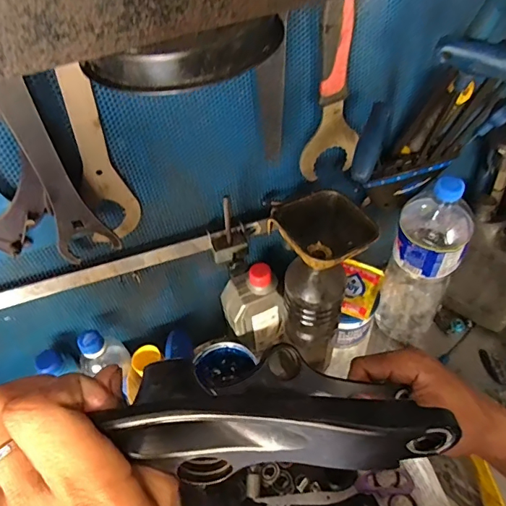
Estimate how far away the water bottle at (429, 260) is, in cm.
62.4
